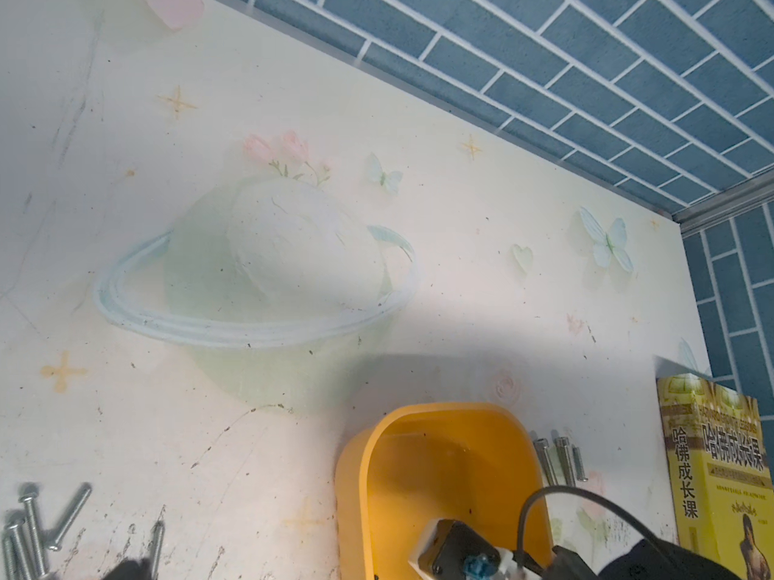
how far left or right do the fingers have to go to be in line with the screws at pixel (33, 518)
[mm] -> 177 mm left
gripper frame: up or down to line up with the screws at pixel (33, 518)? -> down
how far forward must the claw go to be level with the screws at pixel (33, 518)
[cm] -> 10.1 cm
